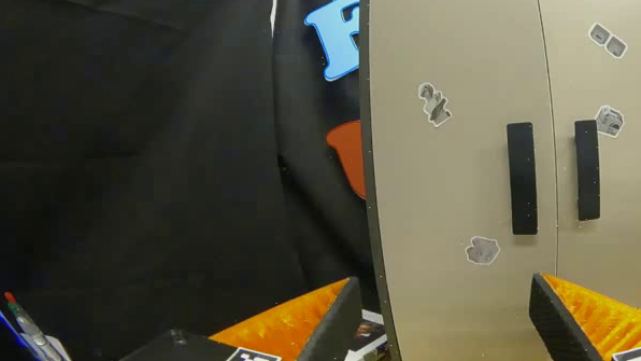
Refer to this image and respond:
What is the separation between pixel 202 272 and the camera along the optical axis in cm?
91.6

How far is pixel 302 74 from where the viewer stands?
115.1 cm

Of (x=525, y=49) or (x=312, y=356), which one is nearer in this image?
(x=312, y=356)

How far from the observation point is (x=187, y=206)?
89.1cm

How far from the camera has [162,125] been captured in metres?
0.82

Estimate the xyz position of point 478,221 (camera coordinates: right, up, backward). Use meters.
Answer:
(0.185, -0.060, -0.388)

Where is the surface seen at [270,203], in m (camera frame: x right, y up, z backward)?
(-0.172, -0.087, -1.163)

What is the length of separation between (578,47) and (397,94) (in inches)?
9.32

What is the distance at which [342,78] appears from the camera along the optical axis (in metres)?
1.11

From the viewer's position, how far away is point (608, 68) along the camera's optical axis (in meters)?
0.28

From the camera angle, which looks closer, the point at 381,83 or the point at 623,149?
the point at 623,149

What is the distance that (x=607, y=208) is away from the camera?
1.030 ft

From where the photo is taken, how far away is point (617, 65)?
273mm

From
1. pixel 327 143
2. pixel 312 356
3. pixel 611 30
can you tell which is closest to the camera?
pixel 312 356

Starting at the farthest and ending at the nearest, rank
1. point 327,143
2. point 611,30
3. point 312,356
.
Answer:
point 327,143 → point 611,30 → point 312,356

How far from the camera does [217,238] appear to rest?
97.0 centimetres

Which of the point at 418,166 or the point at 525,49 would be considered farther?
the point at 418,166

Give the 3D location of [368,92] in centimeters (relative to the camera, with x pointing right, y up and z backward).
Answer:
(6.1, 13.2, -44.7)

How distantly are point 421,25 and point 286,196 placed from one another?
0.95 m

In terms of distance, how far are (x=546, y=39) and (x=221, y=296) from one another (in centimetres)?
103.8

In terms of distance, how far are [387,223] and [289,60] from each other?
88.6 centimetres

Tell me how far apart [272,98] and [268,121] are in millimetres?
86

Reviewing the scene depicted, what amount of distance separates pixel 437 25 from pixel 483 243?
316 millimetres
